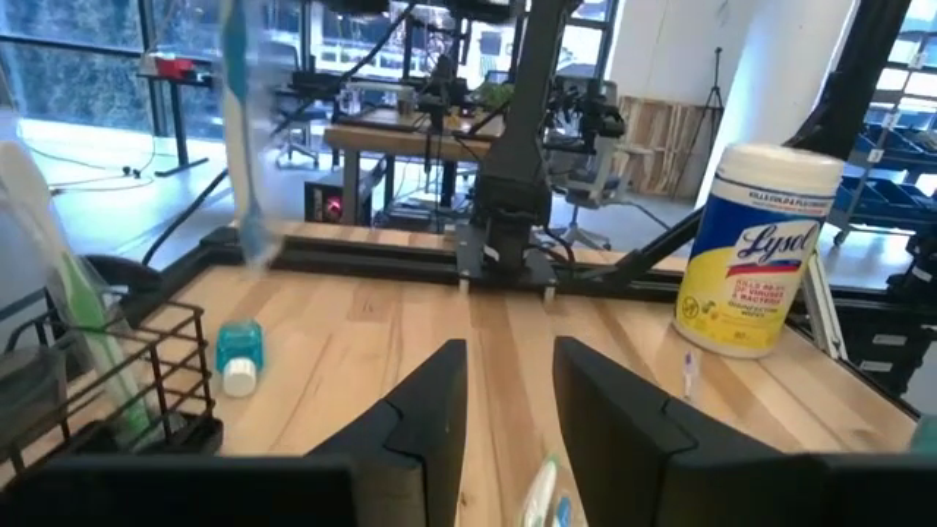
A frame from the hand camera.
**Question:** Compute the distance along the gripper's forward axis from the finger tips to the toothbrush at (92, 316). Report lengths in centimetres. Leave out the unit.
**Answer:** 12.8

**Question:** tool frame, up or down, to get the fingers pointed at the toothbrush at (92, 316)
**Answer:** down

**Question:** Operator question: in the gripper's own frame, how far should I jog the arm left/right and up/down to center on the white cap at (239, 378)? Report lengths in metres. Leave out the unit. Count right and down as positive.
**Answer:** -0.188, 0.146

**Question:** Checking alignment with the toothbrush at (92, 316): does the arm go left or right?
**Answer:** left

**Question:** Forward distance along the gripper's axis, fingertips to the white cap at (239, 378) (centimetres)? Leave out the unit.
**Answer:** 21.1

